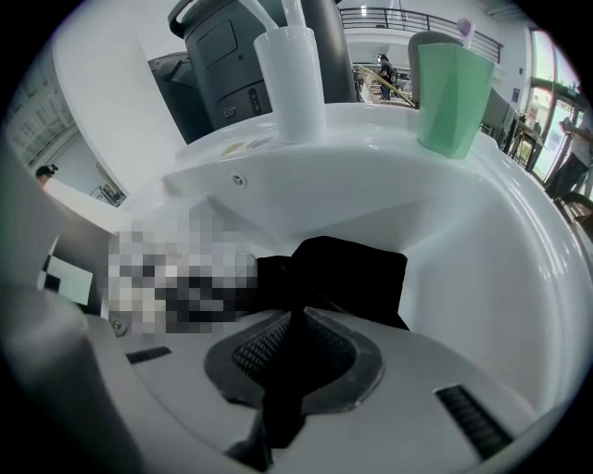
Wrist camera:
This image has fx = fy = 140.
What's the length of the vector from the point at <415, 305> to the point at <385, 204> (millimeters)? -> 120mm
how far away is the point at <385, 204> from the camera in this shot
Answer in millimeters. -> 125mm
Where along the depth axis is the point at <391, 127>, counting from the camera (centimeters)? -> 12.0cm
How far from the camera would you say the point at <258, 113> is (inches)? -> 14.0in
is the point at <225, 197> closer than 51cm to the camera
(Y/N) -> Y
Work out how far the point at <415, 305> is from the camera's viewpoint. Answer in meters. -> 0.123m
